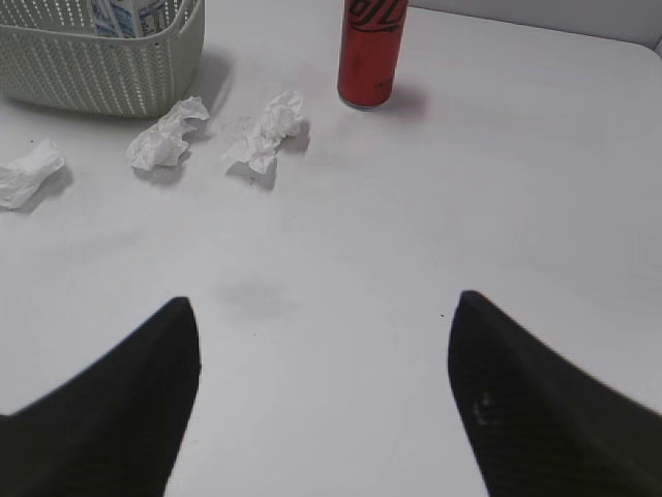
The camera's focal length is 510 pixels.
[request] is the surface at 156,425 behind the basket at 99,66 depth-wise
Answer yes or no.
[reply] No
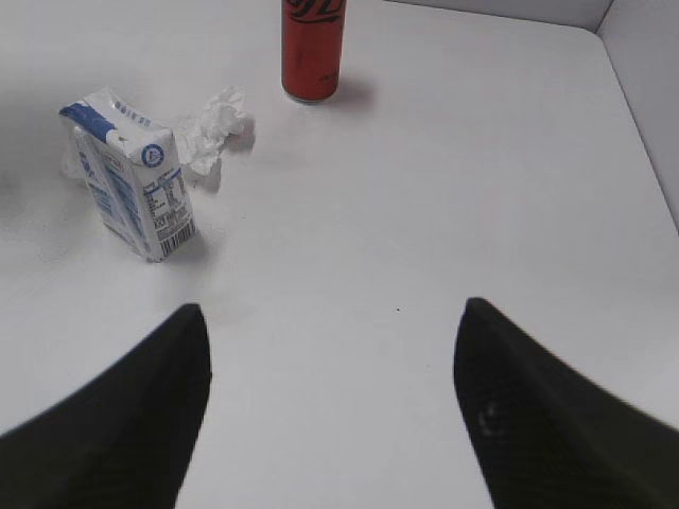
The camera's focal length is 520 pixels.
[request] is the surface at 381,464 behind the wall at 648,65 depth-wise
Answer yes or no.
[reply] No
